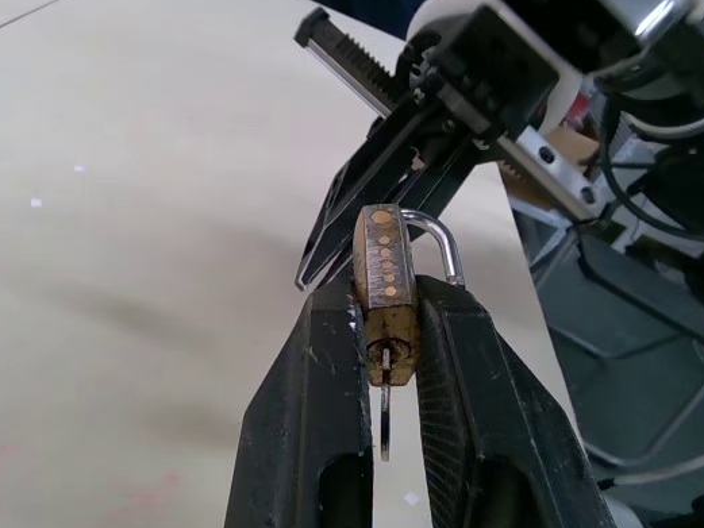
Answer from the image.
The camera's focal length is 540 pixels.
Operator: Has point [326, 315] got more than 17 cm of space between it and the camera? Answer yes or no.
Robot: no
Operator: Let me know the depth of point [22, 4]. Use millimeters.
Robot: 346 mm
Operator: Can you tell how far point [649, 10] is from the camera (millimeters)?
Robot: 123 mm
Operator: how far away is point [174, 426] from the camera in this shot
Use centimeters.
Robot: 18.1 cm
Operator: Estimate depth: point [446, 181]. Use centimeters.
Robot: 16.5 cm
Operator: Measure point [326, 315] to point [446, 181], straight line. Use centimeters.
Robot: 9.6 cm
